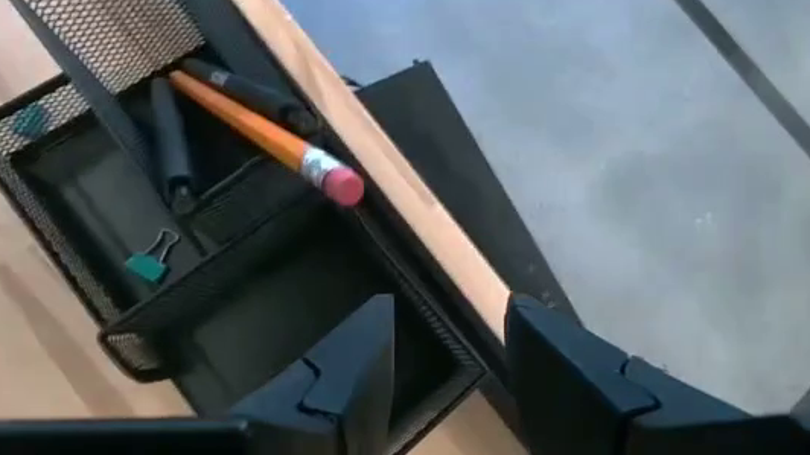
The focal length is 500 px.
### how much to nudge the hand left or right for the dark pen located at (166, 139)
11.3 cm to the left

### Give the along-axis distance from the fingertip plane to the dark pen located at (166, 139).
11.2 cm

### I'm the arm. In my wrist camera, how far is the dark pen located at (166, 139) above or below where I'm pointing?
1.9 cm up

